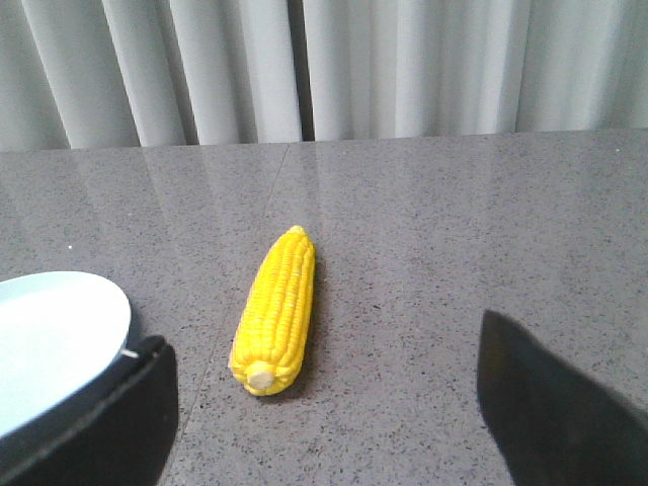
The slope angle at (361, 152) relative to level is 0°.
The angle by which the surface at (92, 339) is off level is 5°.
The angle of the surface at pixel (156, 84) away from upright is 0°.
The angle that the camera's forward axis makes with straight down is 57°.
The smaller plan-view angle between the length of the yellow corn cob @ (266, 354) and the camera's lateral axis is 83°.
